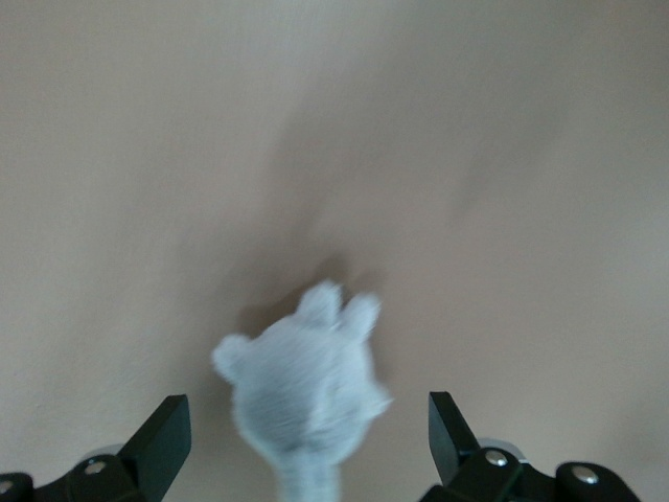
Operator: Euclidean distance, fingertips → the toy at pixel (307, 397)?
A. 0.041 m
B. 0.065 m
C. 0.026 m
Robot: A
